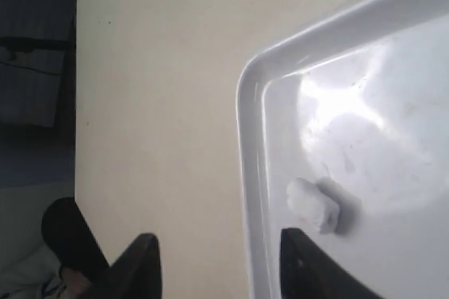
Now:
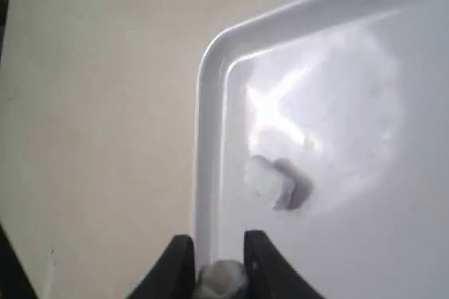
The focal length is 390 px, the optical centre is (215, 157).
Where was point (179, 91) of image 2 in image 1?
[224, 114]
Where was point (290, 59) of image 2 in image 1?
[322, 77]
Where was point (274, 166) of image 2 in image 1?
[315, 188]
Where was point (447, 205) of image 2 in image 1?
out of view
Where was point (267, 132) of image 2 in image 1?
[308, 153]
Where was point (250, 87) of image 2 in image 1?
[288, 107]
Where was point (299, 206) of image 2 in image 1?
[347, 231]
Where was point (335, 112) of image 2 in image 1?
[372, 132]
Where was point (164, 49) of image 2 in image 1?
[207, 73]
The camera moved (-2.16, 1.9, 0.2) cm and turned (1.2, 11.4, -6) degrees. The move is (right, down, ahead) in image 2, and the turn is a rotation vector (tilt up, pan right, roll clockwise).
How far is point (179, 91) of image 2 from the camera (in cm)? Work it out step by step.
Match in image 1: (224, 114)
Lens distortion: small
With the camera's turn undone = (224, 114) rotated by (-1.2, -11.4, 6) degrees = (150, 119)
Disparity in x = 150 - 179 = -29 px
Pixels from centre = 150 - 215 = -65 px
Depth = (focal length * move right - pixels from centre * move ahead) / disparity = (390 * (-2.16) - (-65) * 0.2) / (-29) = (-842.4 - (-13)) / (-29) = -829.4 / (-29) = 28.6 cm
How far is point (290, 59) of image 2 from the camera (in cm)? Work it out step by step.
Match in image 1: (322, 77)
Lens distortion: small
With the camera's turn undone = (322, 77) rotated by (-1.2, -11.4, 6) degrees = (249, 95)
Disparity in x = 249 - 290 = -41 px
Pixels from centre = 249 - 215 = 34 px
Depth = (focal length * move right - pixels from centre * move ahead) / disparity = (390 * (-2.16) - 34 * 0.2) / (-41) = (-842.4 - 6.8) / (-41) = -849.2 / (-41) = 20.7 cm
